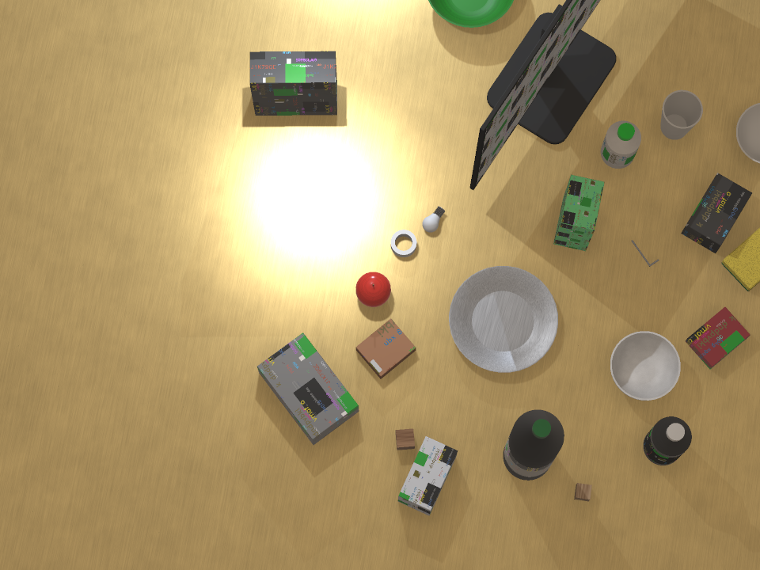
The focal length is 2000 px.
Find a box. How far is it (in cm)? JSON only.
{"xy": [717, 338], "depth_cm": 359.3}
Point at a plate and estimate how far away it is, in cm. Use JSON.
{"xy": [503, 319], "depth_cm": 362.5}
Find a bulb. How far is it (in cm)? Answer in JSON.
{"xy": [433, 220], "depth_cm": 364.2}
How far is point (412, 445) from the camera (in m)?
3.543
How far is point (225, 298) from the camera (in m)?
3.636
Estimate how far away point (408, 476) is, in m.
3.484
